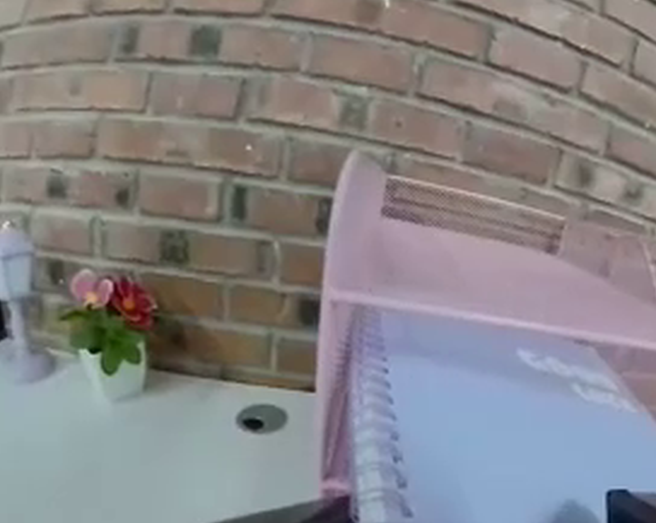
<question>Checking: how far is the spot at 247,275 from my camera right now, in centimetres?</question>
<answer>46.6 cm</answer>
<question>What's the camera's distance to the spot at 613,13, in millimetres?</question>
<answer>322 mm</answer>
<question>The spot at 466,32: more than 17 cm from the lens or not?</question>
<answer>Yes</answer>
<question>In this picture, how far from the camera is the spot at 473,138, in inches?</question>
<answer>15.3 in</answer>
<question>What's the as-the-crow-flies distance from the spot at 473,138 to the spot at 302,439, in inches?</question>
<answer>15.4 in</answer>
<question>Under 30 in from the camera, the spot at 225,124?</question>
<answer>Yes</answer>
